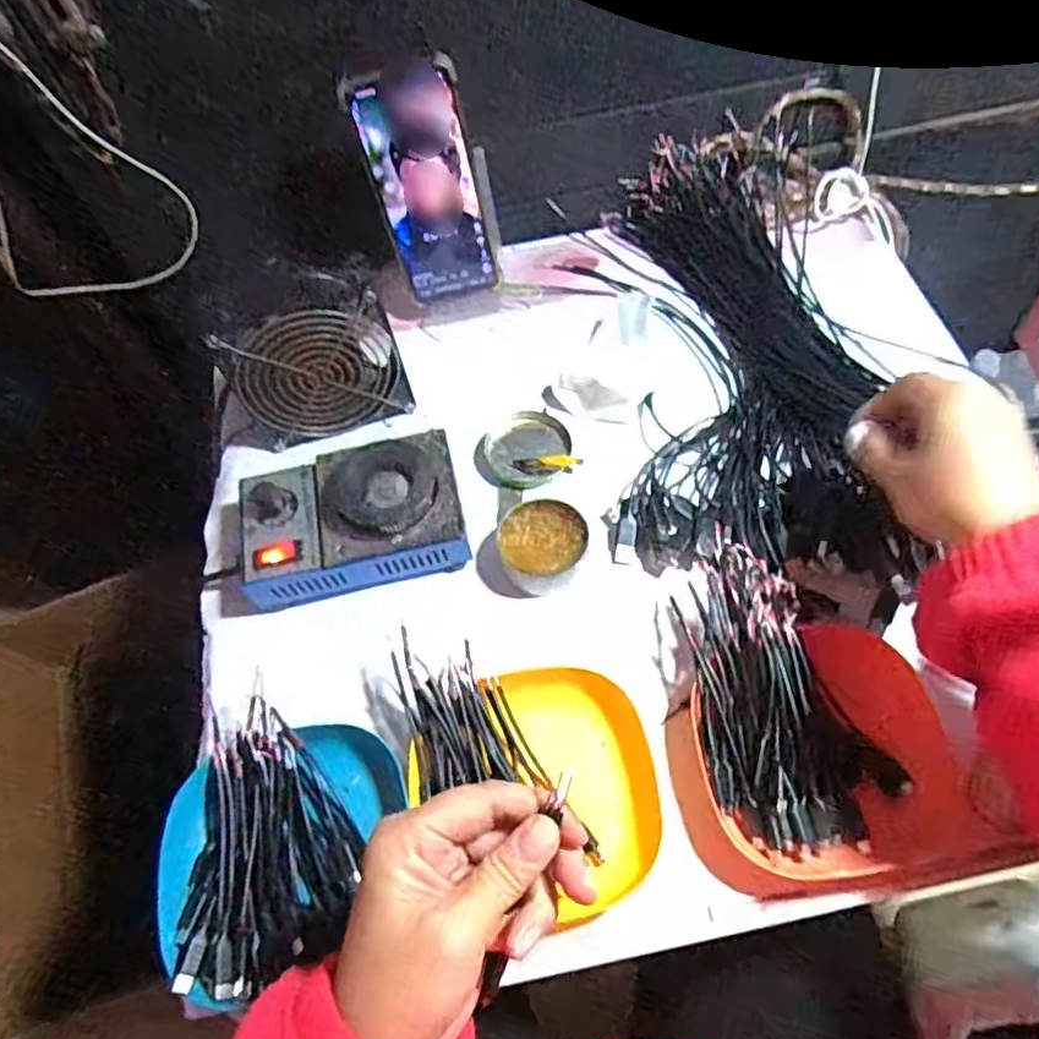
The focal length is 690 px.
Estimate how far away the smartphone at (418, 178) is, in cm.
52.4
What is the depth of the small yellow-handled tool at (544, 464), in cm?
52.1
